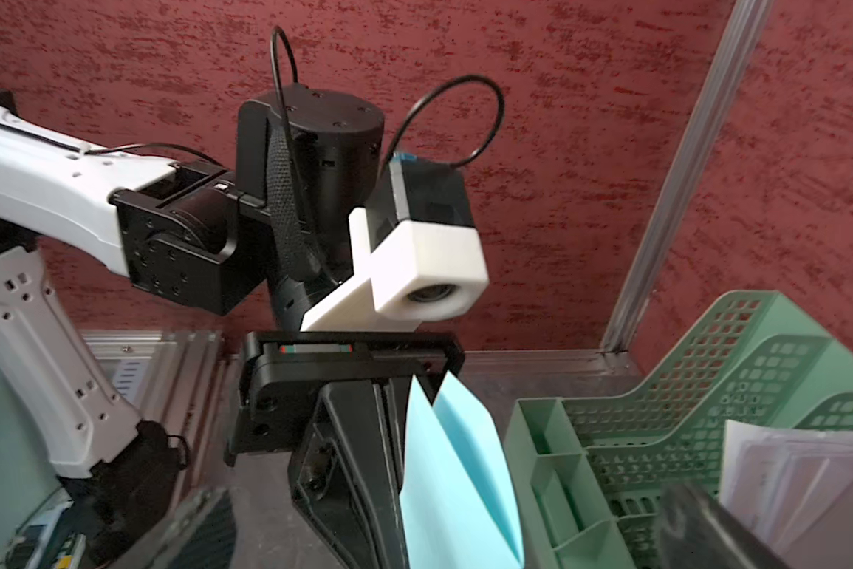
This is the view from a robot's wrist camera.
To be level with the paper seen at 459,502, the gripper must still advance 29 mm.
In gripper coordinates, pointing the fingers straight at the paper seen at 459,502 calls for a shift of 5 mm right and 35 mm down.
